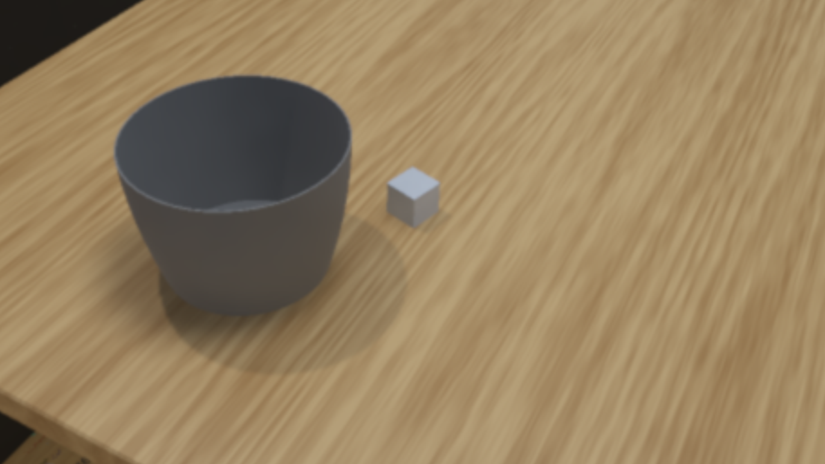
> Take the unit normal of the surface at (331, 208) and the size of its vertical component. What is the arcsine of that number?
7 deg
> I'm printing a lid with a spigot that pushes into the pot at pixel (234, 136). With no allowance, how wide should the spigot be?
165 millimeters
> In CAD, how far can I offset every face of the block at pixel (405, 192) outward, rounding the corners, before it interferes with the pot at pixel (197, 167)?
47 millimeters
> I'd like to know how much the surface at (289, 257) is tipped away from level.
81 deg
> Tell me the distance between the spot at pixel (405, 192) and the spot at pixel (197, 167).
170 millimeters
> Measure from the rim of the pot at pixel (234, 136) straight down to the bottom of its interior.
111 millimeters
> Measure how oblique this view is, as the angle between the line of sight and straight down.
49 deg
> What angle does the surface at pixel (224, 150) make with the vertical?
10 deg
